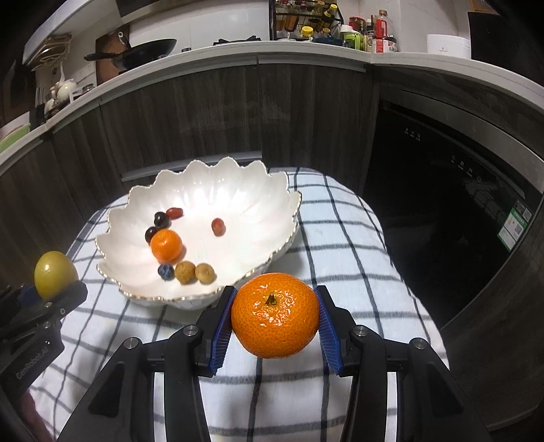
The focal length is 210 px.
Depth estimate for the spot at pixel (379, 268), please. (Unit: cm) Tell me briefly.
The camera is 23.9cm from the spot at pixel (379, 268).
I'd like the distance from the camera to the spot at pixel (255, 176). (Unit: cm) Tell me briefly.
I'd say 33.5cm.
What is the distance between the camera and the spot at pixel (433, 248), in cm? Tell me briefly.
Somewhere near 42.4cm.
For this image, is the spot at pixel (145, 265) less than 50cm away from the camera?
yes
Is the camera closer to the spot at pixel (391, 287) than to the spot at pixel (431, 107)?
yes
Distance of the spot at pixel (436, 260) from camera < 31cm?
no
